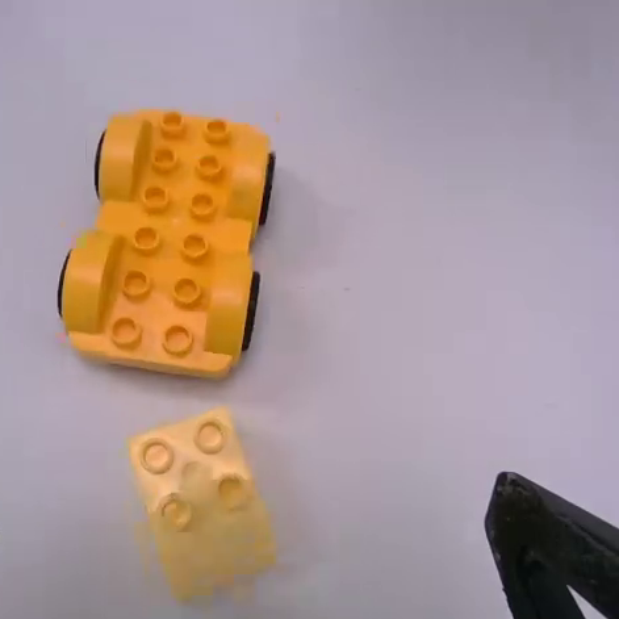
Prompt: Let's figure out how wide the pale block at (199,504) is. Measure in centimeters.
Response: about 3 centimeters

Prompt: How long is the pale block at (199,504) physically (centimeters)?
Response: about 5 centimeters

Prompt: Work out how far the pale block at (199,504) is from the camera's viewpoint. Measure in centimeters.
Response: about 15 centimeters

